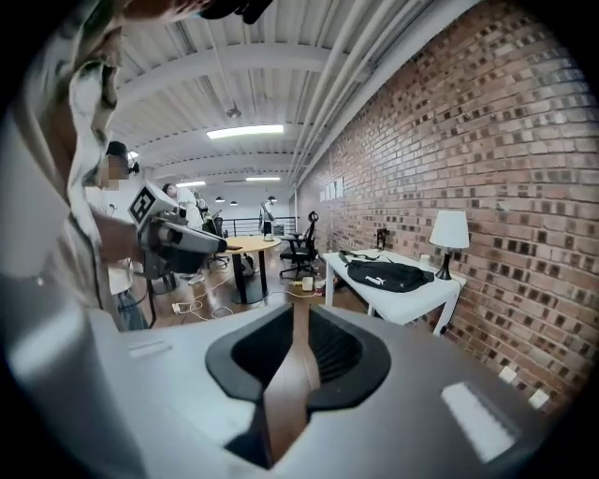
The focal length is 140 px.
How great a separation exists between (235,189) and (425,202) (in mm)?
5236

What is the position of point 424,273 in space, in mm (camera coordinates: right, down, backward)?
(650, 202, -598)

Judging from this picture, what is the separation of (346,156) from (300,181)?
10.477 ft

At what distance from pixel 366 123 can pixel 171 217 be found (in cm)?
186.5

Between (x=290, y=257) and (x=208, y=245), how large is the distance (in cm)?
206.5

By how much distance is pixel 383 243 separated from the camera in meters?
1.15

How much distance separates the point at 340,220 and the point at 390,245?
109.6cm

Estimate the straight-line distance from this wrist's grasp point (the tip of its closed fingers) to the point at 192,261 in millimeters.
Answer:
206

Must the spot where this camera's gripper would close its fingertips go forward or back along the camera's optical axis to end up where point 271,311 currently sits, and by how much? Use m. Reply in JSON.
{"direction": "back", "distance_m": 0.021}

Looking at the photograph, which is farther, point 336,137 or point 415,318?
point 336,137

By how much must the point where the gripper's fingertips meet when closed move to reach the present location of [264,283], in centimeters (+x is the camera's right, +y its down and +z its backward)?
(-53.7, 63.7, -185.2)

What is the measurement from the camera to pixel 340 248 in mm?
2194

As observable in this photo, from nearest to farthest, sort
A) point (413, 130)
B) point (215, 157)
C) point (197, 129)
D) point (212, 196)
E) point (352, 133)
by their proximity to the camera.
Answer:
point (413, 130)
point (352, 133)
point (197, 129)
point (215, 157)
point (212, 196)

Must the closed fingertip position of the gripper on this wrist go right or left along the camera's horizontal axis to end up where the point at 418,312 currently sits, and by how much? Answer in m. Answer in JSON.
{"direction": "right", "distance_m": 0.447}

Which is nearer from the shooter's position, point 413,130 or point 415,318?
point 415,318

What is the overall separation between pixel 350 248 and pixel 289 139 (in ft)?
9.77

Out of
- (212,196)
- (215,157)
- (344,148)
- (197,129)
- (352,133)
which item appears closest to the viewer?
(352,133)

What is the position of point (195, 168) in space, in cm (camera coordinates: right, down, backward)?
(-340.7, -213.4, -363.9)

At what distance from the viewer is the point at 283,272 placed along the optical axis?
2.55m

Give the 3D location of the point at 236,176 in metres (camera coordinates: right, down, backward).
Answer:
(-2.283, -2.068, -4.463)

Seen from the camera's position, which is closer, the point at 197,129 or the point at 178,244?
the point at 178,244

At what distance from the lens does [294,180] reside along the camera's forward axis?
476.5 centimetres

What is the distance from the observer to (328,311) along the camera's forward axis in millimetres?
92

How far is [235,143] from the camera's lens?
10.062ft

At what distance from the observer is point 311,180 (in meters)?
3.86

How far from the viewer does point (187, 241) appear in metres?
0.19

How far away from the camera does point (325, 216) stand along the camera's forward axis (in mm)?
2851
